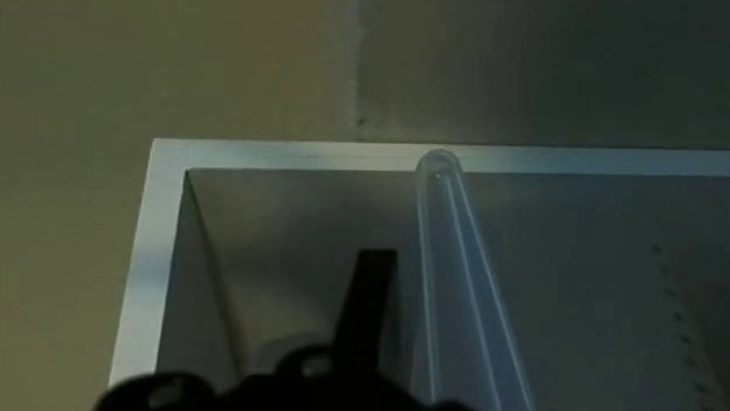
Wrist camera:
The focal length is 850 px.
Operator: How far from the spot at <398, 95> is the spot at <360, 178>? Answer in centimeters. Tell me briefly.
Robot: approx 3.6 cm
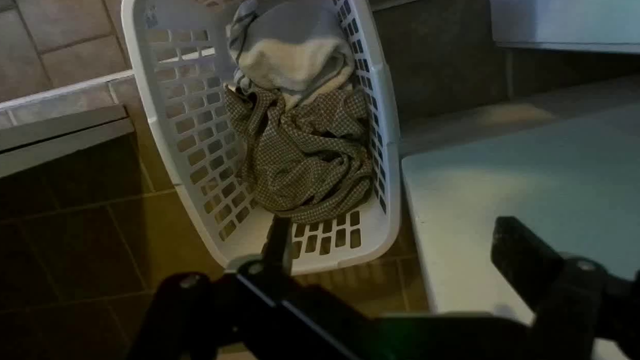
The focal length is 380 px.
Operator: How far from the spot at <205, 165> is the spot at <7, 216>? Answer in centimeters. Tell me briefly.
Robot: approx 77.9 cm
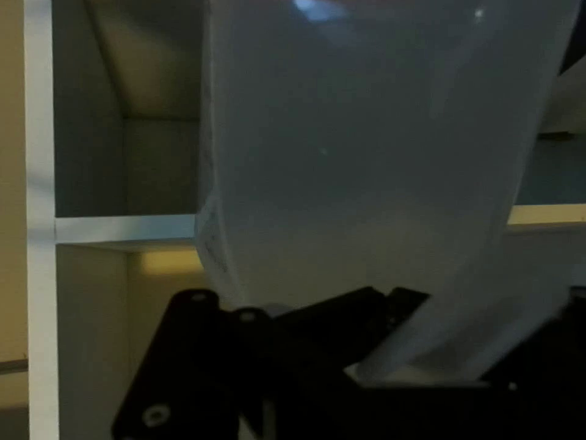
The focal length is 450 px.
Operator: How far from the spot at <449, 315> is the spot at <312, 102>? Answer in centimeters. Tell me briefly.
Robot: approx 13.7 cm
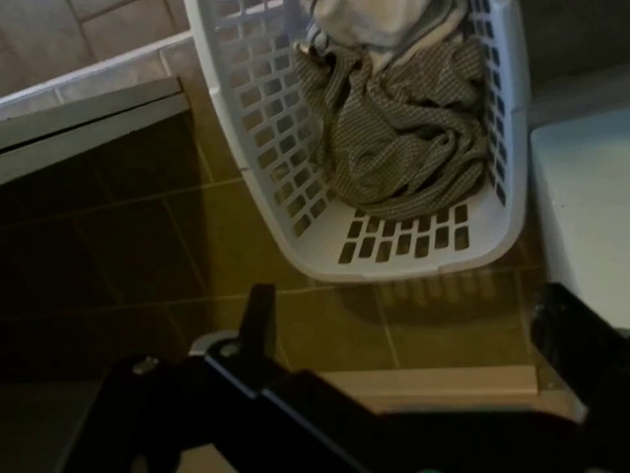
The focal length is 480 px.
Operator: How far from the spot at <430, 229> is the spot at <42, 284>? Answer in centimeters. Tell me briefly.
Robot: approx 121.0 cm
